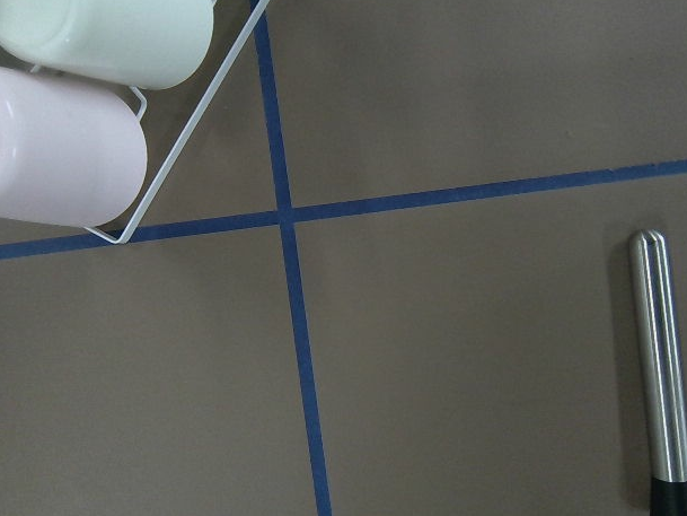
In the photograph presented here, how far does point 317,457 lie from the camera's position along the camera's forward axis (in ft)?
1.21

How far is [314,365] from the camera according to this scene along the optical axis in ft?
1.21

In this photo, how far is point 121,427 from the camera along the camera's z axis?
0.36m

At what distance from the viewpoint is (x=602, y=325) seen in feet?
1.24

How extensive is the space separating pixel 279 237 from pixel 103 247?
12.0cm

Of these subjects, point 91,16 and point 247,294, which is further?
point 247,294

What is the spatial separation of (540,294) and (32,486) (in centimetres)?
37.9

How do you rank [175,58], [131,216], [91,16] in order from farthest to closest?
[131,216], [175,58], [91,16]

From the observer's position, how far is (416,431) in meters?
0.37

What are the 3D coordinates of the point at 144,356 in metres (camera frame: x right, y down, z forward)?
(-0.137, 0.068, 0.362)

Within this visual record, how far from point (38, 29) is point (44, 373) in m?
0.24

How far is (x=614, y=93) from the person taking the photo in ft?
1.23

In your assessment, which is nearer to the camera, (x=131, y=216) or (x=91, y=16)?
(x=91, y=16)

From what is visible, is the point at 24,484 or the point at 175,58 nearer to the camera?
the point at 175,58

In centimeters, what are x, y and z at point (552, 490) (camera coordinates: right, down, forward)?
(15.0, 16.7, 37.7)

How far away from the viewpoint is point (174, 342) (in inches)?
14.27

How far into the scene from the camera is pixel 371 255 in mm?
368

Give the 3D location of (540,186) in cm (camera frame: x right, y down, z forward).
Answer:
(14.0, -5.0, 37.2)

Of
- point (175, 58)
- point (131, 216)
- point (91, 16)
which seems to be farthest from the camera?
point (131, 216)

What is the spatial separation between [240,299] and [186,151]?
0.355ft

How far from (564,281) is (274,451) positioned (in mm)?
237

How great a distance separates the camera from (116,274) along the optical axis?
1.179 ft

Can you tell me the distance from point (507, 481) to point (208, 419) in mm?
217
